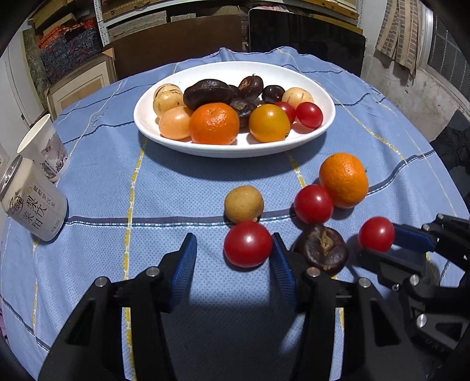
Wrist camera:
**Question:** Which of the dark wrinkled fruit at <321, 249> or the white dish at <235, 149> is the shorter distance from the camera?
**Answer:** the dark wrinkled fruit

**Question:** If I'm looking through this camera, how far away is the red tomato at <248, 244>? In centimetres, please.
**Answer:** 10.1 centimetres

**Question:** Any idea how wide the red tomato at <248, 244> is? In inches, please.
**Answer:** 1.2 inches

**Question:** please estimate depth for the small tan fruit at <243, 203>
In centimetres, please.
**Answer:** 11.9 centimetres

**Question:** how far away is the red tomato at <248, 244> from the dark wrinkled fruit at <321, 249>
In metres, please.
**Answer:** 0.047 metres

